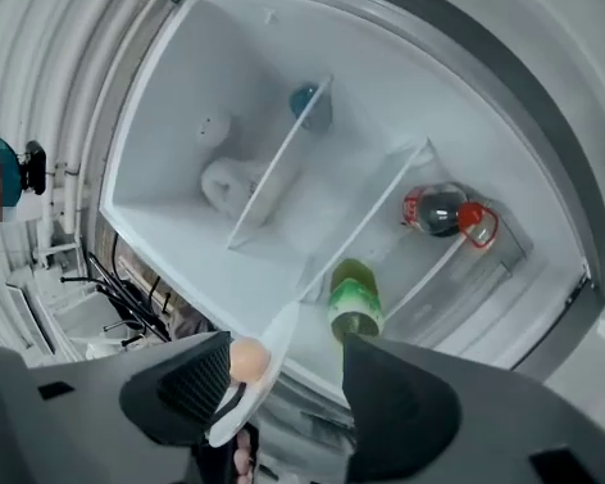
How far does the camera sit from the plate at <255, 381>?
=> Approx. 12.4 centimetres.
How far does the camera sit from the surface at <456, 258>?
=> Approx. 32.7 centimetres.
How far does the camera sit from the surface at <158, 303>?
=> Approx. 60.2 centimetres.
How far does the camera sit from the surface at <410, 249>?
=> Approx. 51.8 centimetres.
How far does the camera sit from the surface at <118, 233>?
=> Approx. 28.3 centimetres.
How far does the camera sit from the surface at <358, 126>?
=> Approx. 43.9 centimetres.
